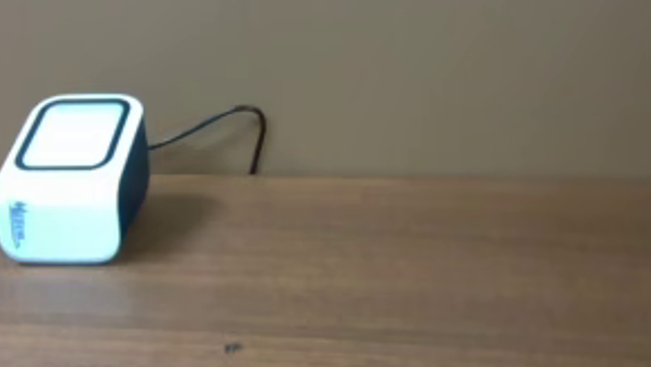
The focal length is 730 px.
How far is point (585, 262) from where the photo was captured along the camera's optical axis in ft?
1.625

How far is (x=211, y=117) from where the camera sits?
0.638 metres

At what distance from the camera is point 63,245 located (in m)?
0.508

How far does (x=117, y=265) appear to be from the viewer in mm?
513

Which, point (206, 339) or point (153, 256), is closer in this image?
point (206, 339)

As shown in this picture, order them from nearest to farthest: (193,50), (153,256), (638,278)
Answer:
(638,278) < (153,256) < (193,50)

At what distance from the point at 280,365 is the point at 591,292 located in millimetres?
207

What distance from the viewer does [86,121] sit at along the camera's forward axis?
0.546 m

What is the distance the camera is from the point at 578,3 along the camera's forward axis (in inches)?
22.26

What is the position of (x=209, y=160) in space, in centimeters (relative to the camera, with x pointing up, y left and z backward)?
(2.1, 10.4, -65.5)

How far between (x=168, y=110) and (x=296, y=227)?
172 millimetres

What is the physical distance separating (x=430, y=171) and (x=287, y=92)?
142 millimetres

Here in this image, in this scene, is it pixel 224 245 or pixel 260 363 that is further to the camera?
pixel 224 245

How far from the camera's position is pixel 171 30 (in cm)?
60.8

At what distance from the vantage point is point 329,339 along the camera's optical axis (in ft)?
1.399

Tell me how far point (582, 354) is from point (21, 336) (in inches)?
13.02

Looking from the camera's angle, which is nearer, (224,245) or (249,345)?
(249,345)

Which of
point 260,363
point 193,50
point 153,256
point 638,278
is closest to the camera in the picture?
point 260,363

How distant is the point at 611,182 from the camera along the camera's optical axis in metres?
0.613

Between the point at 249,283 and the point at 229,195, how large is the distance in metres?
0.137

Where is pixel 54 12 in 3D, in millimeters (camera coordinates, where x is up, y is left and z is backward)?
(143, 227, -611)

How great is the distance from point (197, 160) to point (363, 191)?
0.156 meters

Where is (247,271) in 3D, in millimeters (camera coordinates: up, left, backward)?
(-61, 54, -498)
